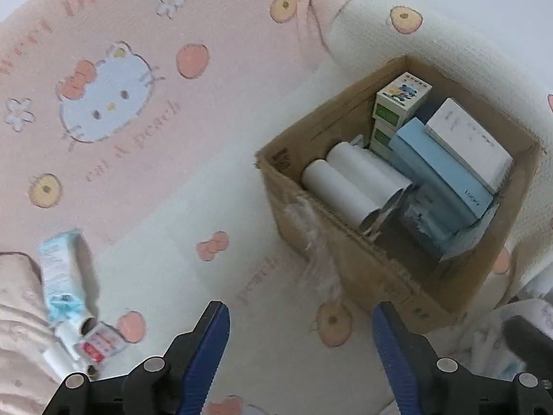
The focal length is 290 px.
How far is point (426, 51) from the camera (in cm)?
37.2
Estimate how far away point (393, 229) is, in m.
0.462
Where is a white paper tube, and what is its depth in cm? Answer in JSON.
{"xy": [320, 178], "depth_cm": 35.0}
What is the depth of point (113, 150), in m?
0.427
